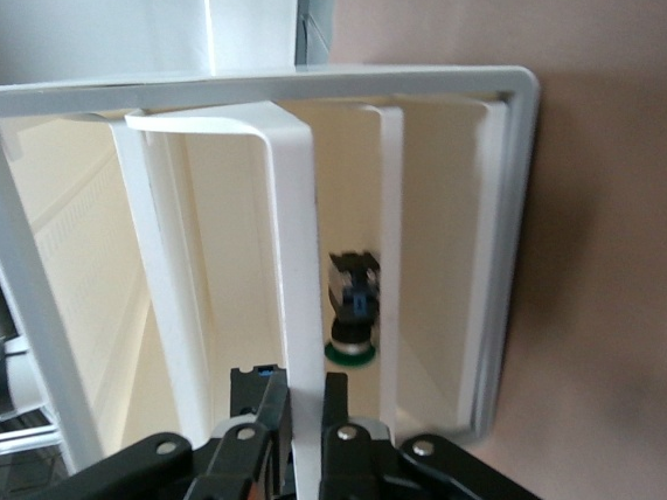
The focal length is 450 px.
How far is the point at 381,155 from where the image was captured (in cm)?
25.3

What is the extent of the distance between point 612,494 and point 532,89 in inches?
8.84

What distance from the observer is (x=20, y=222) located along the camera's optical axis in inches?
8.67

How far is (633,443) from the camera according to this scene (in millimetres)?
225

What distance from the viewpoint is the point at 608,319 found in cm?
23.2

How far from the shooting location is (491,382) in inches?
13.29

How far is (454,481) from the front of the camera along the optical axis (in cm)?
9.8

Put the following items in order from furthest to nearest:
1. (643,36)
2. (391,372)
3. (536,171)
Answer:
1. (391,372)
2. (536,171)
3. (643,36)

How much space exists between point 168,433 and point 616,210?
219mm

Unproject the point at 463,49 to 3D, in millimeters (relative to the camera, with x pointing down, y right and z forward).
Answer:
(-149, 97, 333)

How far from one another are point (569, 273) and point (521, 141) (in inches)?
3.18

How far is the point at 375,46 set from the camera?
498 mm

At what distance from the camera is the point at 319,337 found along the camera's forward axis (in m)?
0.143

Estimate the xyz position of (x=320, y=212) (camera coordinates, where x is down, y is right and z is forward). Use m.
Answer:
(-0.029, -0.010, 0.347)

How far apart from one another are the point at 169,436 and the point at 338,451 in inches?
1.69

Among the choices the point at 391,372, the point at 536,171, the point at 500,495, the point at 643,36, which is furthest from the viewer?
the point at 391,372

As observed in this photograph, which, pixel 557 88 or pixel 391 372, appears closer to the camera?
pixel 557 88

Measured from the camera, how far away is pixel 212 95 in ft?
0.643

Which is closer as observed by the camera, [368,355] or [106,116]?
[106,116]

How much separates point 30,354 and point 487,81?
0.284m

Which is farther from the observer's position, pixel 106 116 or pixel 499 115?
pixel 499 115

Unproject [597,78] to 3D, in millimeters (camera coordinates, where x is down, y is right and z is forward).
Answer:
(-85, 132, 222)

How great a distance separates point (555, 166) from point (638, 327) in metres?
0.097
